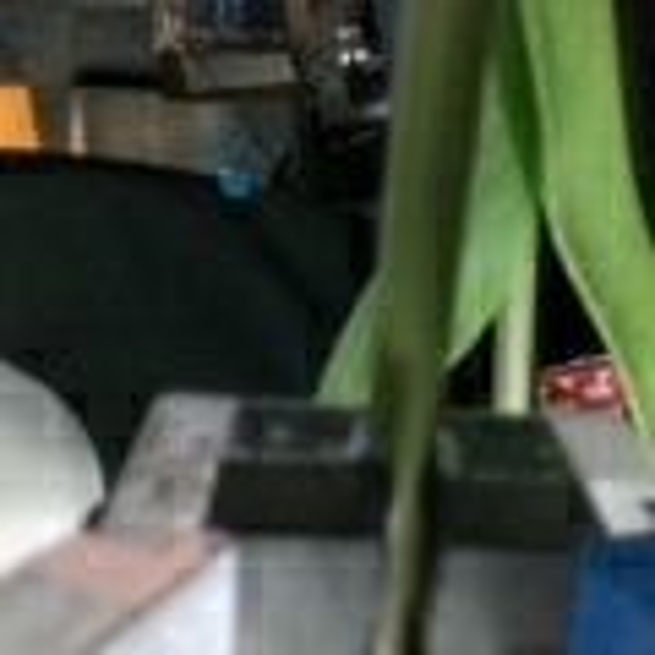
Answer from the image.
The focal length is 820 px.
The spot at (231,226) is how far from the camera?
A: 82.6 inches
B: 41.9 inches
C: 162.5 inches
B: 41.9 inches
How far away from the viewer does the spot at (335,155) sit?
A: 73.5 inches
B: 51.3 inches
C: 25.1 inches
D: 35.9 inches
A: 73.5 inches
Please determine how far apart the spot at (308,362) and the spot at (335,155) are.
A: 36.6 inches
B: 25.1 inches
A: 36.6 inches
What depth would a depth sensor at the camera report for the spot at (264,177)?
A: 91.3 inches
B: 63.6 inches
A: 91.3 inches
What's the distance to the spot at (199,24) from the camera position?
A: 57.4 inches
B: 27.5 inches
A: 57.4 inches
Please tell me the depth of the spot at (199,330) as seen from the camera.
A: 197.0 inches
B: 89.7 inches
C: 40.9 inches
C: 40.9 inches
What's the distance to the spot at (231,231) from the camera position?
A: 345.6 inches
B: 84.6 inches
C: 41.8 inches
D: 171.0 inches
C: 41.8 inches
